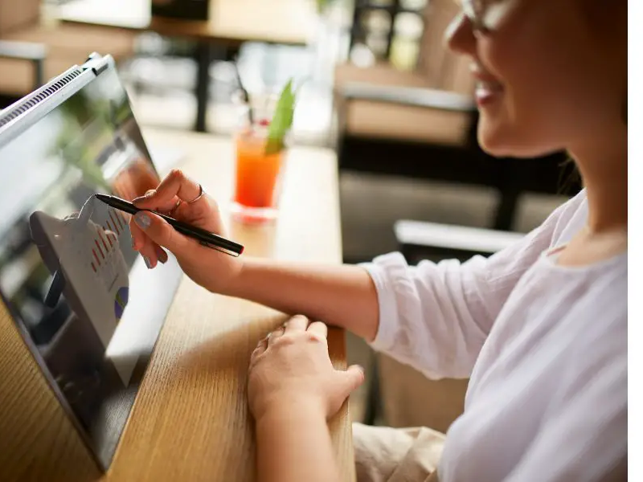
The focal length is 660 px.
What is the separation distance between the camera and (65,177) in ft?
2.04

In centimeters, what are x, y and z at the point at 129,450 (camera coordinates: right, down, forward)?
(-17, 19, 58)

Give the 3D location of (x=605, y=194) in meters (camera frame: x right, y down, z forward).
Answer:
(0.25, -0.04, 0.61)

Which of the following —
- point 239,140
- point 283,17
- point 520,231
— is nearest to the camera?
point 239,140

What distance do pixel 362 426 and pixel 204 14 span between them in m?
2.78

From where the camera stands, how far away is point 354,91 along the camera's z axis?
243 centimetres

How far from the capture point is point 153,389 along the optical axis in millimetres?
655

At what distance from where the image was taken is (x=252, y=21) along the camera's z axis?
346 cm

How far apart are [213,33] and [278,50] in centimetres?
150

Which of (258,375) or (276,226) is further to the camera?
(276,226)

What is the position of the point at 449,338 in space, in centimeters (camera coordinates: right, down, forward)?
(16, 13, 86)

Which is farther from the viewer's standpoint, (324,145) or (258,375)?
(324,145)

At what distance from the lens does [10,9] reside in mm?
3091

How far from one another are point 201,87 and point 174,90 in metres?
0.81

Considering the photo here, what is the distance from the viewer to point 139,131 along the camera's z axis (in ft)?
2.93

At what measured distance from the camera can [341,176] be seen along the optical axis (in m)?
2.82

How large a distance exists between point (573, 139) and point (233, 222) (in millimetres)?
611

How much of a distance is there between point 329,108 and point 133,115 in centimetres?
335

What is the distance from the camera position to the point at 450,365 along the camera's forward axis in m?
0.88

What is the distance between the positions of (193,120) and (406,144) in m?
1.67

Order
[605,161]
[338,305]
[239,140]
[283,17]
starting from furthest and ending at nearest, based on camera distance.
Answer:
[283,17], [239,140], [338,305], [605,161]

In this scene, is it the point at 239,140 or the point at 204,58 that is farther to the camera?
the point at 204,58

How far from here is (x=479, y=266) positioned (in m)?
0.88
